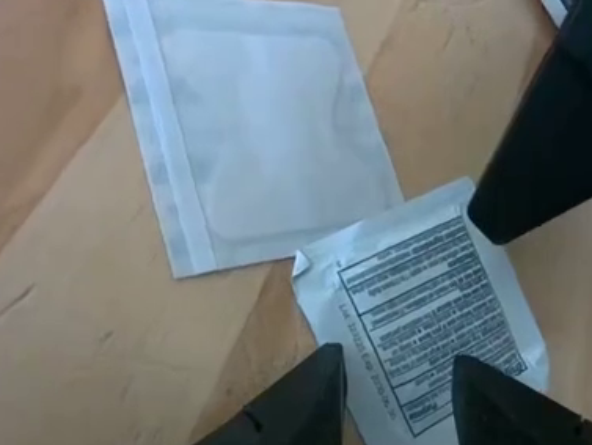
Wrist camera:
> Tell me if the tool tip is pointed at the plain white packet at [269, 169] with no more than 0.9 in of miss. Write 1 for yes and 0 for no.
0
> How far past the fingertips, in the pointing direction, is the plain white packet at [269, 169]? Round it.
0.02 m.
